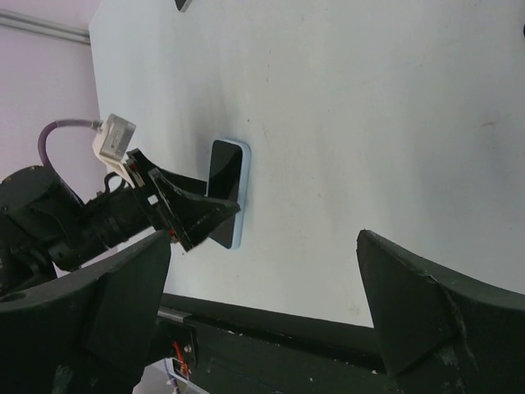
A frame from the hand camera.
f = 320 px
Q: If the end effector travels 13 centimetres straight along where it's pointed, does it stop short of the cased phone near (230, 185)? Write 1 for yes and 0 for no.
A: 1
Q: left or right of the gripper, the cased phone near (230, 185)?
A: left
